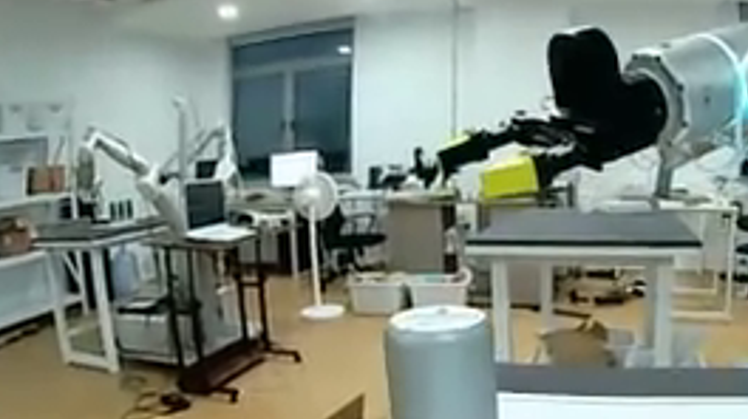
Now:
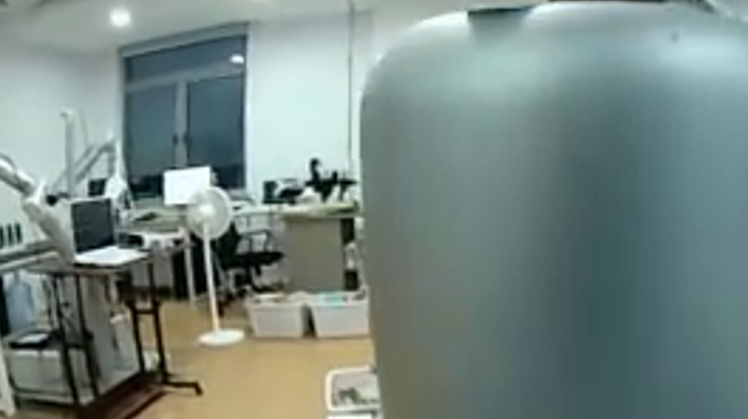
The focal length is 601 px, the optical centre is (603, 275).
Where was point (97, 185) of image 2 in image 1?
[206, 166]
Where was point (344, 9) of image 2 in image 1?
[447, 6]
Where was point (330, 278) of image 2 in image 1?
[430, 261]
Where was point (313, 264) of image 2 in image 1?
[413, 247]
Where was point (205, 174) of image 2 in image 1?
[312, 158]
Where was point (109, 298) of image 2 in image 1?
[216, 271]
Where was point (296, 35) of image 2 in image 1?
[401, 29]
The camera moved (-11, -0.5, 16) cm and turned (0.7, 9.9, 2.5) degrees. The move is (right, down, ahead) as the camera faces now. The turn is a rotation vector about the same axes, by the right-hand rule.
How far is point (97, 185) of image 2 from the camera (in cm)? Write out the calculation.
Same point in image 1: (206, 166)
Lens distortion: too large to triangulate
Estimated depth ≈ 281.8 cm
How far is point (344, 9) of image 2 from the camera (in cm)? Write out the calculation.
Same point in image 1: (447, 6)
Lens distortion: too large to triangulate
Estimated depth ≈ 462.8 cm
